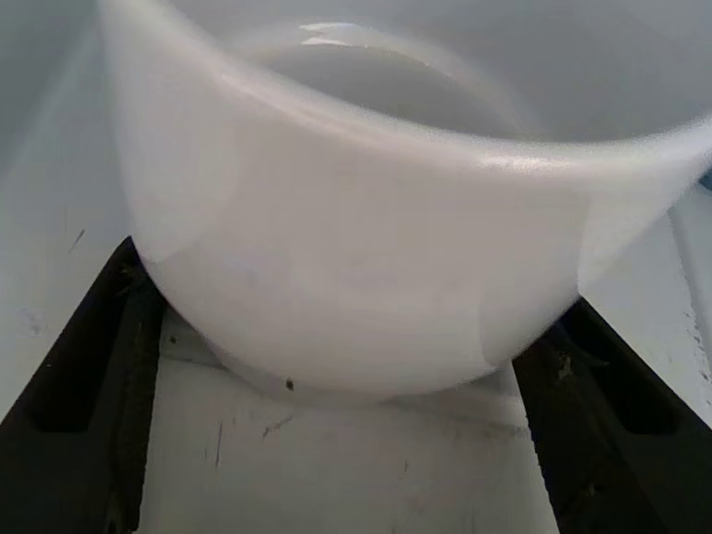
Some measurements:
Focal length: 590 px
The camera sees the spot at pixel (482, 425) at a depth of 125 mm.
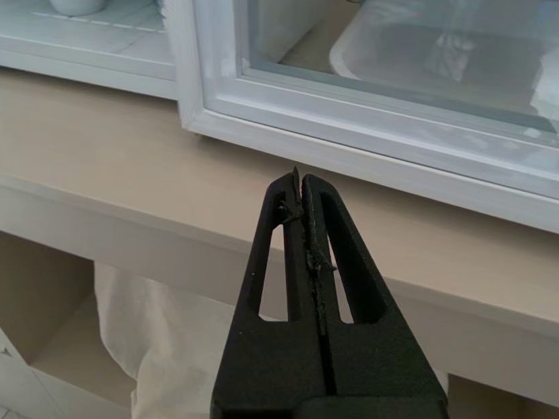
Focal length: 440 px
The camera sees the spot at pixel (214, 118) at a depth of 342 mm.
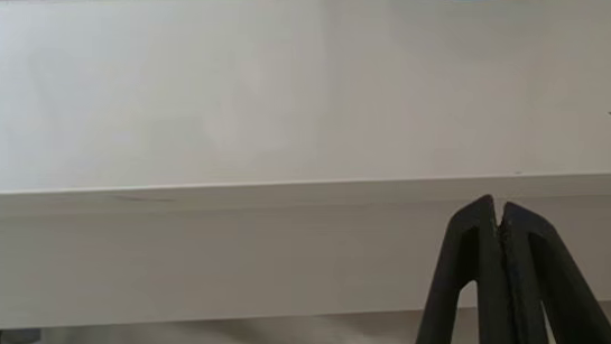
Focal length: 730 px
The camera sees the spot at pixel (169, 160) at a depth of 391 mm.
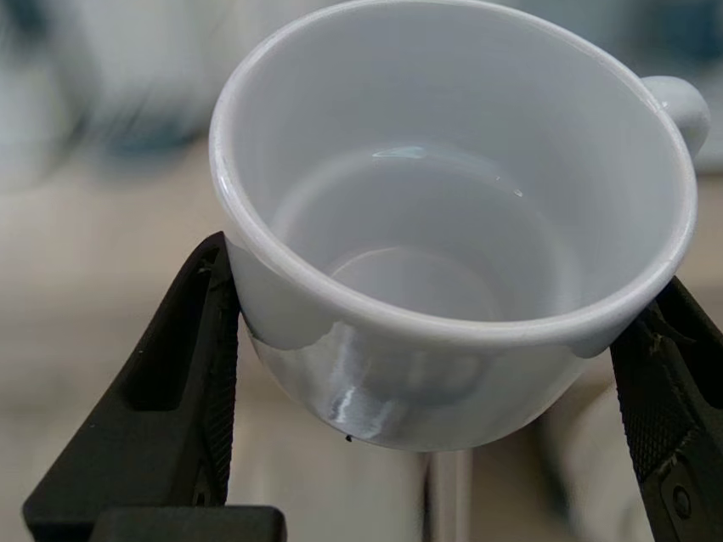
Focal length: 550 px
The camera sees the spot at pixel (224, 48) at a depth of 662 mm.
